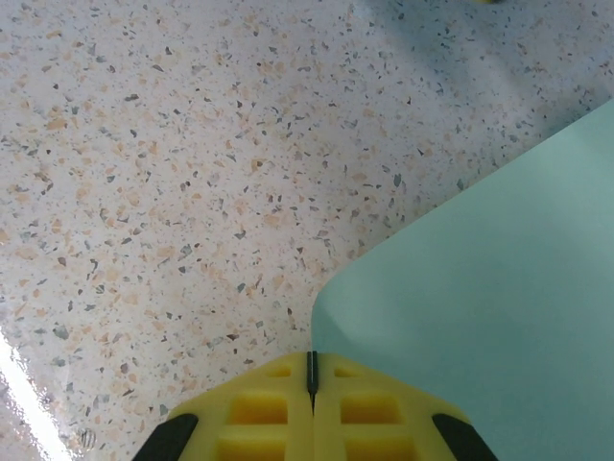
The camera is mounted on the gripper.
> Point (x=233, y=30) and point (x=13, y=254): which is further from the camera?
Point (x=233, y=30)
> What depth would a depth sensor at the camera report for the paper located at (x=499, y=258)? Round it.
5 inches
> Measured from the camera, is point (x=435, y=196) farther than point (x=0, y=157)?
Yes
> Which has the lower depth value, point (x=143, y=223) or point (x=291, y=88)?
Point (x=143, y=223)
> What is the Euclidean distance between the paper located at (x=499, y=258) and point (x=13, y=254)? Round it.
6 inches
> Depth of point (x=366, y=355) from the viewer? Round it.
4 inches
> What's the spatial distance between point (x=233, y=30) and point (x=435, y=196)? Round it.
4 inches
